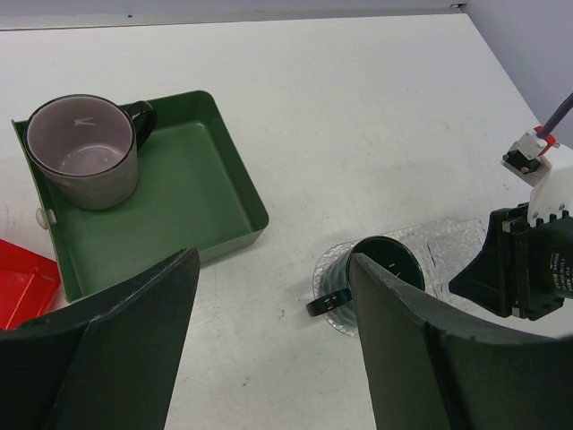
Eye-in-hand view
1. 30 centimetres: is the spot at (324, 368) farther than that from the camera? True or false?
true
2. Estimate the distance from the camera to the spot at (389, 396). [cm] Digits only.
9.2
3. Nearer to camera: the spot at (526, 67), or the spot at (70, 402)?
spot at (70, 402)
4. How far is the spot at (114, 296) from where the picture was taken? [cm] Digits only.
9.3
5. i need the depth for the spot at (489, 192)
[cm] Digits only.
56.5
6. Report the depth value at the spot at (101, 77). [cm] Digits only.
44.1
